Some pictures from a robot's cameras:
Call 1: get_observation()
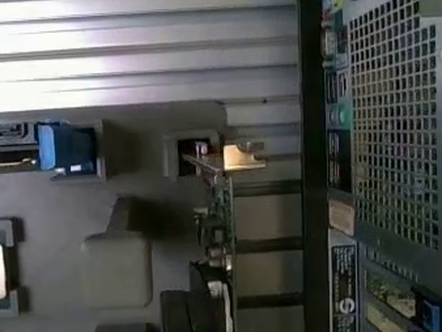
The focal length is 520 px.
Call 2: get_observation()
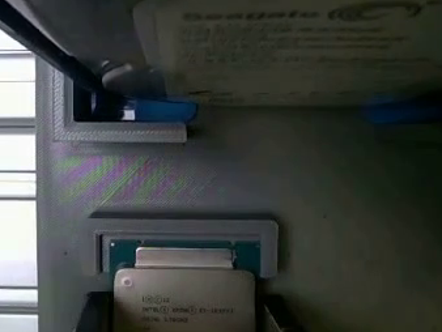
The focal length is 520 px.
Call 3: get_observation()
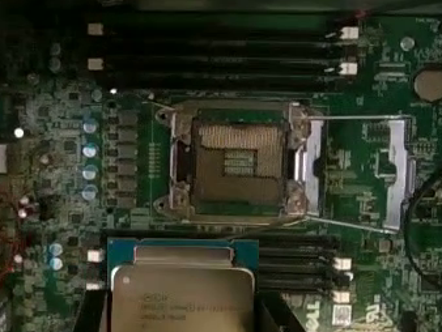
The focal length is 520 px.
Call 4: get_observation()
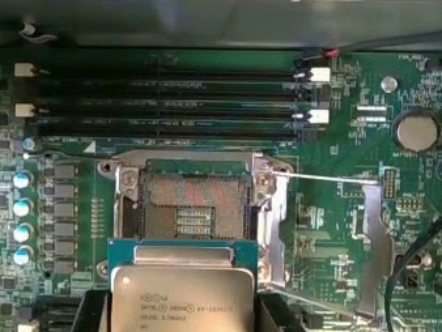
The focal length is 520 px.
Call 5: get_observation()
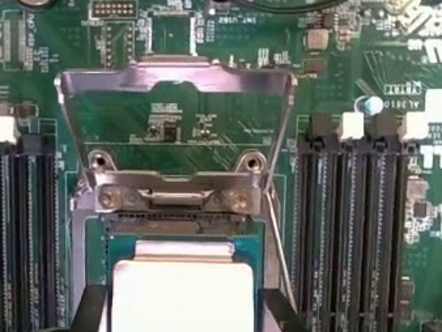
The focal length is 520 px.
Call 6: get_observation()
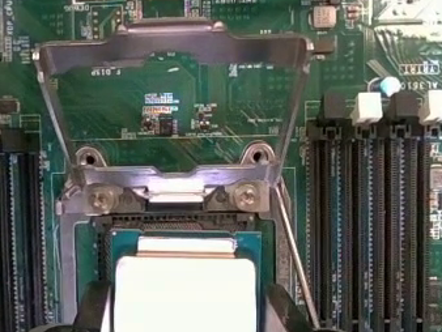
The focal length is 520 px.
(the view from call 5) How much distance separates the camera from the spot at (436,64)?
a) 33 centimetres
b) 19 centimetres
b
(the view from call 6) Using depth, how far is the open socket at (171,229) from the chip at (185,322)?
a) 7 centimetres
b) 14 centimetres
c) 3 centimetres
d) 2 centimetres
c
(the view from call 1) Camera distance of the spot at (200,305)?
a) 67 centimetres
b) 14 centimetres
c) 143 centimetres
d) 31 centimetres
b
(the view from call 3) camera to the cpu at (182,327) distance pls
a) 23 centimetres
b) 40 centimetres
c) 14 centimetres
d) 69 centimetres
c
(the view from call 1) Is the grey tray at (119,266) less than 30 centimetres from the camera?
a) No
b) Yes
b
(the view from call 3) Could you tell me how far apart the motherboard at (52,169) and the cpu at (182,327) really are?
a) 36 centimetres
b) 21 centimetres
b
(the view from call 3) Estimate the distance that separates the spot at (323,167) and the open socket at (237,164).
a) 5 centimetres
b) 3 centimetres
a
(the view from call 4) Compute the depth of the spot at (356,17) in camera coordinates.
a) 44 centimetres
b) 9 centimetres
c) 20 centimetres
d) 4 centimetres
c
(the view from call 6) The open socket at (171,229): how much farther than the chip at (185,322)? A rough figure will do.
3 centimetres
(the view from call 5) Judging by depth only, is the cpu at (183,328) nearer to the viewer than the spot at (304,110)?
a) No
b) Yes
b
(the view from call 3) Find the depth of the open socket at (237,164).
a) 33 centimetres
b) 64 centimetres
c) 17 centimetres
a
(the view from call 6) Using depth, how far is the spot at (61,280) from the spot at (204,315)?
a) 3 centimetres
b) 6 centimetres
b
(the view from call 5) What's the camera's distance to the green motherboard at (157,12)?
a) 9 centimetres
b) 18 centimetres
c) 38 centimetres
b
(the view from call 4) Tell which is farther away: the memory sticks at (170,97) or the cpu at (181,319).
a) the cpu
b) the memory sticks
b
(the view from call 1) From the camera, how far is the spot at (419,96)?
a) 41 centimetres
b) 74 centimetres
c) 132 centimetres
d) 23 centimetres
d
